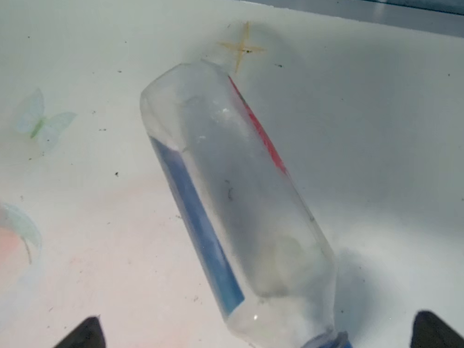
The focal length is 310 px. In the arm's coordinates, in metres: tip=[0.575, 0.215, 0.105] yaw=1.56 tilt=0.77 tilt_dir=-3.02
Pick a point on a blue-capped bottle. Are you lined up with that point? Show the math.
Blue-capped bottle: pixel (272, 317)
Spot straight below the gripper: (262, 311)
Offset right in the picture ≈ 0.004 m
Offset up in the picture ≈ -0.002 m
Picture right, in the arm's axes = (cos(yaw), sin(yaw)) = (cos(1.56), sin(1.56)) = (0.011, 1.000)
Picture up, in the arm's axes = (-sin(yaw), cos(yaw)) = (-1.000, 0.011)
Move = offset right × picture right + offset up × picture up = 0.004 × (0.011, 1.000) + (-0.002) × (-1.000, 0.011) = (0.002, 0.004) m
New position = tip + move = (0.575, 0.215) + (0.002, 0.004) = (0.577, 0.219) m
Distance to move = √(0.002² + 0.004²) = 0.004 m
Lined up (within 0.02 m)? 0.004 < 0.02, so yes
